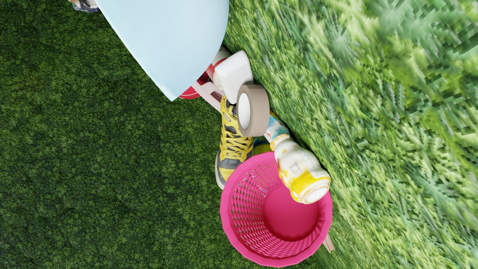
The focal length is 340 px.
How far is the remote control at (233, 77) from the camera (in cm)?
62.8
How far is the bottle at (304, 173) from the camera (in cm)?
51.4
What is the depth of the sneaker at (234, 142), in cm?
75.2
